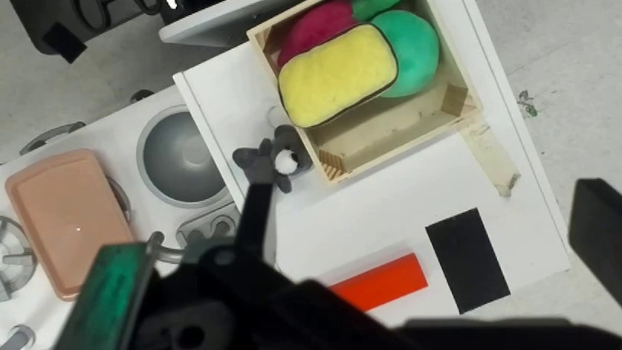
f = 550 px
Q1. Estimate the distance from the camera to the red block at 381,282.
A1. 47.7 cm

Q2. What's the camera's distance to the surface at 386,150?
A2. 41.8 cm

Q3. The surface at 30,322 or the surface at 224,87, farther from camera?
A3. the surface at 30,322

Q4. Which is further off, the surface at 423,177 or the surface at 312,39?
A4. the surface at 423,177

